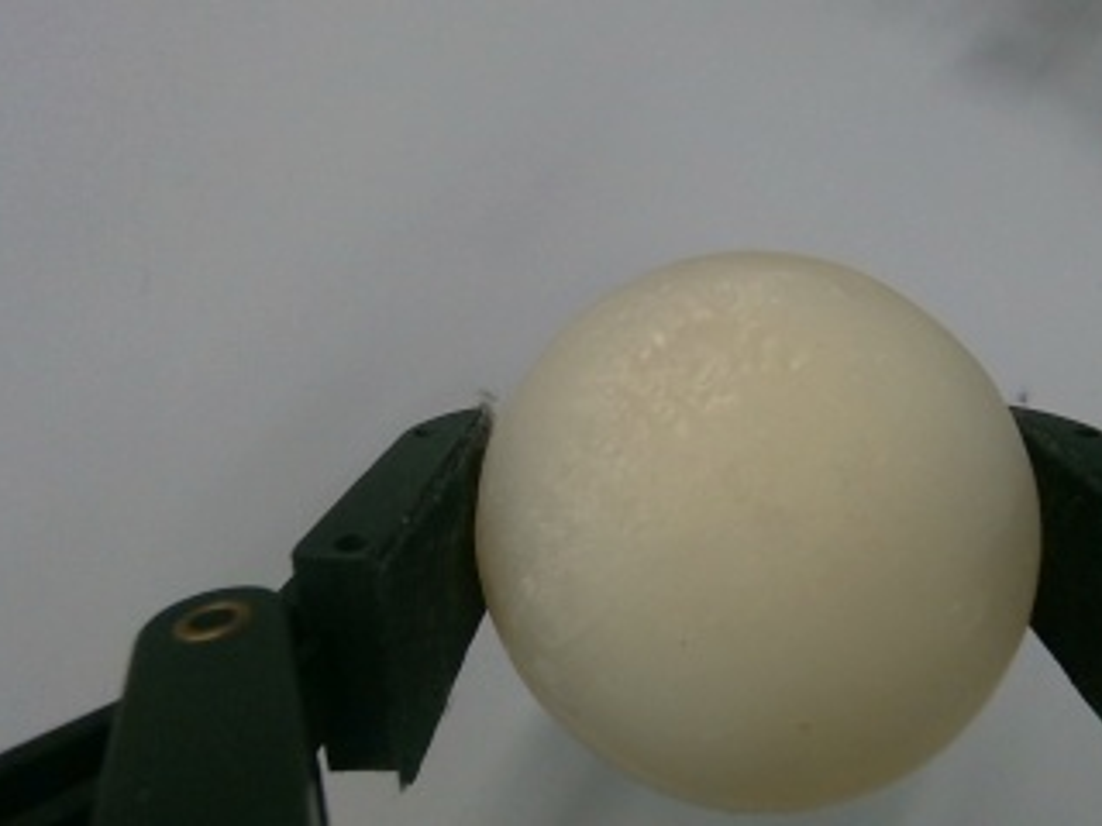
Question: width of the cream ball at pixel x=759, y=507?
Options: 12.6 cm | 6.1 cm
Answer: 6.1 cm

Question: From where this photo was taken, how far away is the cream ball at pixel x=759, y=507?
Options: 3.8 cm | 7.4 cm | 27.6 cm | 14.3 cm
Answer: 7.4 cm

